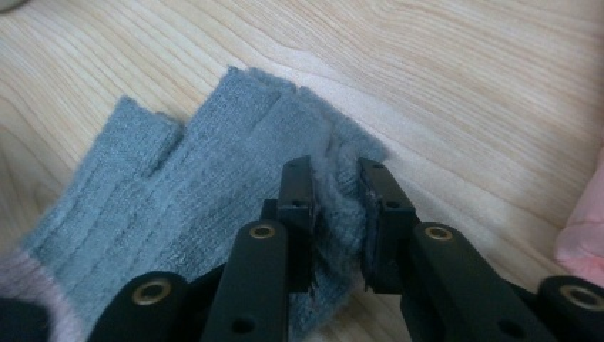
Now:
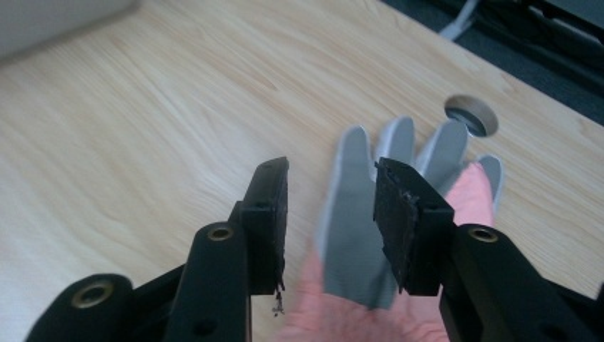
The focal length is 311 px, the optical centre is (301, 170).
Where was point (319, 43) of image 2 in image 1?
out of view
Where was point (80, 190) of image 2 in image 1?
[249, 23]
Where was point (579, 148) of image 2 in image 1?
out of view
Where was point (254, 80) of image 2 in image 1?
out of view
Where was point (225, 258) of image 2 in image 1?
on the gripper
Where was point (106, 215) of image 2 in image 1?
[286, 46]
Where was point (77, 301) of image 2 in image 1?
on the gripper
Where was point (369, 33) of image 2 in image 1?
out of view
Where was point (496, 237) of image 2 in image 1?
on the gripper
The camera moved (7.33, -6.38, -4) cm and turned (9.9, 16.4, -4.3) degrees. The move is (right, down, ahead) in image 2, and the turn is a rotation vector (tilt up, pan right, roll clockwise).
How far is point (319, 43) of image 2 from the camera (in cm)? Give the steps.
In image 1: out of view, so can't triangulate
Depth by eye ~ 30.0 cm
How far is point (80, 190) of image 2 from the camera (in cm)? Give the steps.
In image 1: (249, 23)
Lens distortion: small
Without the rotation = (249, 23) rotated by (-9.9, -16.4, 4.3) degrees = (167, 68)
Shift in y = 68 - 190 = -122 px
Pixels from centre = 68 - 170 = -102 px
Depth = (focal length * move down - pixels from centre * move ahead) / shift = (311 * (-6.38) - (-102) * (-4)) / (-122) = (-1984.18 - 408) / (-122) = -2392.18 / (-122) = 19.6 cm
